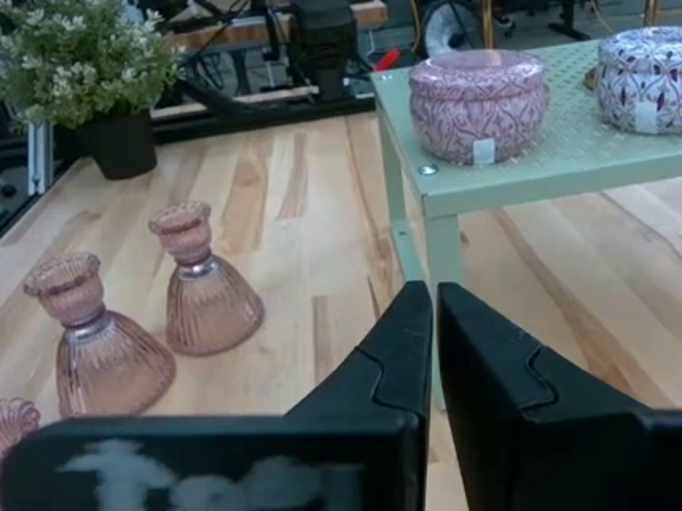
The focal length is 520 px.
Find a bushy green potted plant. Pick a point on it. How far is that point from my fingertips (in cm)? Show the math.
Where the fingertips would meet: at (441, 310), depth ≈ 10.9 cm
Bushy green potted plant: at (85, 72), depth ≈ 51.5 cm
Forward = object depth - fingertip depth = 51.5 - 10.9 = 40.6 cm
Right of the fingertips ≈ -31.6 cm
Down from the fingertips ≈ -16.7 cm
Distance = sqrt(forward^2 + right^2 + down^2) = sqrt(40.6^2 + (-31.6)^2 + (-16.7)^2) = 54.1 cm
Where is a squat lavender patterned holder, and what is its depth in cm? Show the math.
Location: (478, 99)
Opposite edges: (411, 110), (546, 103)
Size in pixels = sqrt((546 - 411)^2 + (110 - 103)^2) = 135 px
True size ≈ 6.0 cm
Distance = focal length * true size / size in pixels = 520 * 6.0 / 135 = 23.1 cm
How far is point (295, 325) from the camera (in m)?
0.36
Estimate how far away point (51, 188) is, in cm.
61.6
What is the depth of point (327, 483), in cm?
3.5
